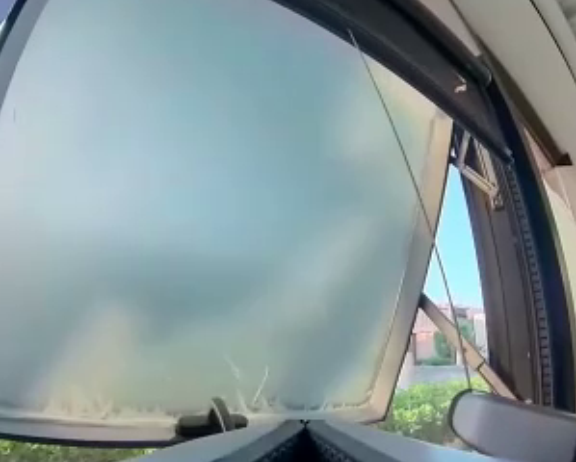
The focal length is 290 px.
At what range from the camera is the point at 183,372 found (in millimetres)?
402

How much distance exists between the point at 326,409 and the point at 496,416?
1.731 ft

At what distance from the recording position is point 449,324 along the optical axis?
497 millimetres

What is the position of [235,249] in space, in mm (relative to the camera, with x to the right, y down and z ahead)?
(-80, 27, 445)

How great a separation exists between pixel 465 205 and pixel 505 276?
7.08 inches

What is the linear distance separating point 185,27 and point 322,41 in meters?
0.239

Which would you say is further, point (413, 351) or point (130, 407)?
point (413, 351)

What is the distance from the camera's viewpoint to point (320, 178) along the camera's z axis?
0.511 meters

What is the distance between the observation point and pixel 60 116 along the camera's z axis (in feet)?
1.076

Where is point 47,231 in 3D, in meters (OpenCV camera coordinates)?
(-0.314, -0.009, 0.324)

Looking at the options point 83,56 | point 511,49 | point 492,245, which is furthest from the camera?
point 511,49

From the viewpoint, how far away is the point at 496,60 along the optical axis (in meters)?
1.156

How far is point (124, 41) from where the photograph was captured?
35.9cm

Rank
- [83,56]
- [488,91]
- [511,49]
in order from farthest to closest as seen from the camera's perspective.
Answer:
1. [511,49]
2. [488,91]
3. [83,56]

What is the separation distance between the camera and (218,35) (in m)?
0.418

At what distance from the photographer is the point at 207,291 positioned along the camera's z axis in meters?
0.424

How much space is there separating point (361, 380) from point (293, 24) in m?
0.712

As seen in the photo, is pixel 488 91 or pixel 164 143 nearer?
pixel 164 143

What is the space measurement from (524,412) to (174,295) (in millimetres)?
415

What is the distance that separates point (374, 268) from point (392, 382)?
0.836 ft

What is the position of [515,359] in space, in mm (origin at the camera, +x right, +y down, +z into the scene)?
(377, 199, 372)

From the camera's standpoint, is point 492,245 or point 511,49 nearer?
point 492,245

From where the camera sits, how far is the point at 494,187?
1.611 ft
